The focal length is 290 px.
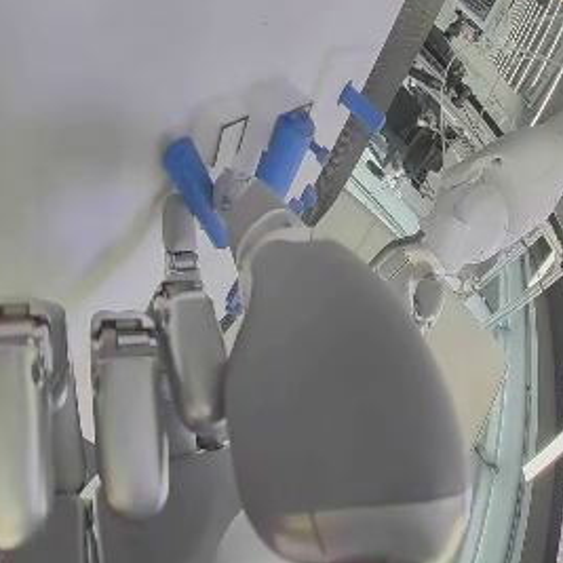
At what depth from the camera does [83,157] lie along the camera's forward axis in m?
0.074

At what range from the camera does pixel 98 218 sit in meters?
0.095

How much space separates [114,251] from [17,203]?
0.186 feet

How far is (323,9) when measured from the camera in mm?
137

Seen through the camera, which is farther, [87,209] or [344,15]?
[344,15]

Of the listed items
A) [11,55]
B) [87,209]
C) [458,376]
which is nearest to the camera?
[11,55]

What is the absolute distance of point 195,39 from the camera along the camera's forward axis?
0.084m

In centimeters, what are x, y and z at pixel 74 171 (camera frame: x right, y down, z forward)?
(-6.7, -2.9, 7.4)

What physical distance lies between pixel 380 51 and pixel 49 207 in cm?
34.5

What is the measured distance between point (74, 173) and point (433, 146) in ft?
6.005

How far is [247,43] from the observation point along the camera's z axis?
0.352ft

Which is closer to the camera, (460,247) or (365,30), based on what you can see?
(365,30)

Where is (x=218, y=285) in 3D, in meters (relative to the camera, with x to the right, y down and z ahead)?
(-0.067, 0.004, 0.295)

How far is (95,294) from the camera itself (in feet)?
0.398

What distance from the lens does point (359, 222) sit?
4.422 feet

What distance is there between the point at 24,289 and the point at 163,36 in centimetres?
9.0

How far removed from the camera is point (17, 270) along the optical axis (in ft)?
0.236

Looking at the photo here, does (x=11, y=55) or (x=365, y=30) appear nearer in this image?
(x=11, y=55)

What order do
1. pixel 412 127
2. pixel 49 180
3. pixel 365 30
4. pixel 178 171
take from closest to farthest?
pixel 49 180
pixel 178 171
pixel 365 30
pixel 412 127

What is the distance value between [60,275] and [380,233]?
55.07 inches

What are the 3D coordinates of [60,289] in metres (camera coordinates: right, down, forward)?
(-0.093, 0.003, 0.097)

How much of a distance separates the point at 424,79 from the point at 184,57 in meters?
0.826

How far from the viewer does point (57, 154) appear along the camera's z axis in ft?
0.214
